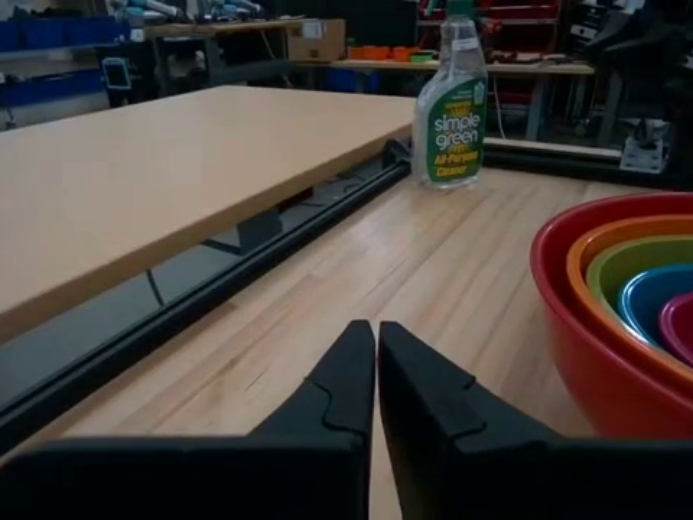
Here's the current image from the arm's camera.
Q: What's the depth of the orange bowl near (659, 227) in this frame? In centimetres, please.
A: 32.0
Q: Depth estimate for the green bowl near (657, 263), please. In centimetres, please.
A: 31.5
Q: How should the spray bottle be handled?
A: Grip it gently around the body, keep it upright and avoid squeezing the trigger.
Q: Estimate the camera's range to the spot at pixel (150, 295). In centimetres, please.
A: 44.8
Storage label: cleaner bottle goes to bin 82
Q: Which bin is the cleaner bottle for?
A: Bin 82.
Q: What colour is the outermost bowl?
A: The outermost bowl is red.
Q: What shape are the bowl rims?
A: The bowl rims are round.
